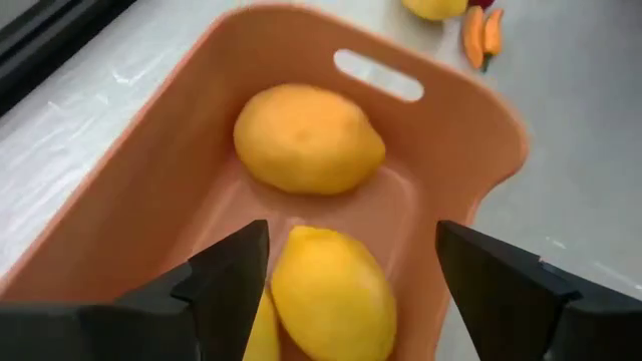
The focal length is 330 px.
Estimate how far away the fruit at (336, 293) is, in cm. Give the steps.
Actual size ~ 5.1 cm
Endpoints: (272, 293), (391, 293)
Size in the image = 391 - 272 = 119 px
Distance from the camera = focal length * actual size / size in the image = 330 * 5.1 / 119 = 14.1 cm
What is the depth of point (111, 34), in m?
0.227
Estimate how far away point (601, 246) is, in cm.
20.2
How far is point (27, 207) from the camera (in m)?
0.180
